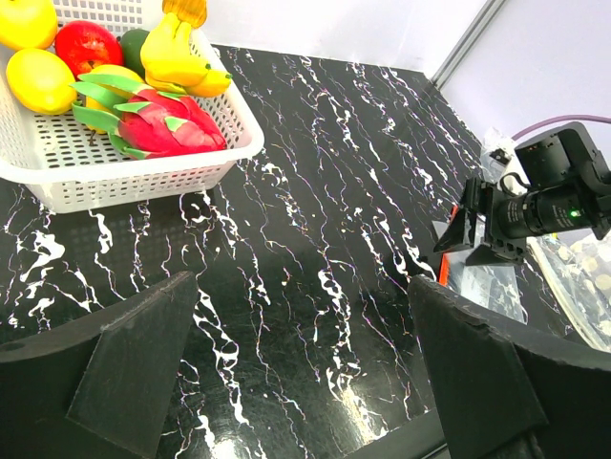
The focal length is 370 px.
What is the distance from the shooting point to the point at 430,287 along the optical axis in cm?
12.6

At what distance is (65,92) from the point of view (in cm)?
43.3

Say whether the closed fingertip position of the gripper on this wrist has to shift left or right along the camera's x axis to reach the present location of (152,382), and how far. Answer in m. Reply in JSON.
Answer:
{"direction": "left", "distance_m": 0.044}

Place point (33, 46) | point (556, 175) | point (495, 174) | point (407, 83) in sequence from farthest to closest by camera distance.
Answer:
point (407, 83) > point (495, 174) > point (33, 46) > point (556, 175)

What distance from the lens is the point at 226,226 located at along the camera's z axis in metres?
0.475

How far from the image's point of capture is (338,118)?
711mm

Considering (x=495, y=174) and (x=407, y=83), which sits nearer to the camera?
(x=495, y=174)

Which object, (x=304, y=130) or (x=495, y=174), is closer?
(x=304, y=130)

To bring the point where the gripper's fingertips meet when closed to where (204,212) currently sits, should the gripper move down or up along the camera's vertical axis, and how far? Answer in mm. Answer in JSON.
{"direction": "up", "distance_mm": 45}

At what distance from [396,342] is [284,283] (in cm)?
16.0

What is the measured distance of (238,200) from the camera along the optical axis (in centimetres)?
50.6

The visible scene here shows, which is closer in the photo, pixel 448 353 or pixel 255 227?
pixel 448 353

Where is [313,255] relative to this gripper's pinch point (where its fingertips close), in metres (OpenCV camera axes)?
(0.011, 0.011, 0.351)

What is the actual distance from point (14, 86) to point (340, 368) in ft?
1.604

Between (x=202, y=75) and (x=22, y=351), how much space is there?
0.409m

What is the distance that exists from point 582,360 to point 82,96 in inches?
21.18

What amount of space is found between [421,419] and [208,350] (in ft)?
0.834

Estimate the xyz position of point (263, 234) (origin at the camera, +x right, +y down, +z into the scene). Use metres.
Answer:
(-0.056, 0.002, 0.489)

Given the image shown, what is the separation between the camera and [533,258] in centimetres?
68.4

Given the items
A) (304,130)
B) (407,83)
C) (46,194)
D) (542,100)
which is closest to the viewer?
(46,194)

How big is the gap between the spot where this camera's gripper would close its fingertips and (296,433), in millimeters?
280

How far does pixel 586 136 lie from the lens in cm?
40.5

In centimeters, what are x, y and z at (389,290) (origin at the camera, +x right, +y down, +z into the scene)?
(11.3, 7.9, 51.4)

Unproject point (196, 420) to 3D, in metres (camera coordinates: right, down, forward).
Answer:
(-0.102, 0.172, 0.340)

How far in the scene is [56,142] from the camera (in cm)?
44.5

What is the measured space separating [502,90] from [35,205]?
0.958 meters

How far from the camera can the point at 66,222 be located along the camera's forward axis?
40.0 cm
